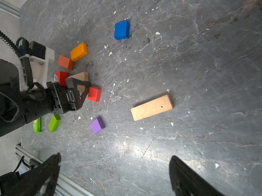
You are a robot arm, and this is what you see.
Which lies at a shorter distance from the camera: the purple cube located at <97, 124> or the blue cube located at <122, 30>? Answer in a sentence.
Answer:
The blue cube is nearer the lens.
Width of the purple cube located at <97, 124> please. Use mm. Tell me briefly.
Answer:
35 mm, roughly.
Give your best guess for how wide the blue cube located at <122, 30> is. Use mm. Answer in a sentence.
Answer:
It measures about 33 mm.
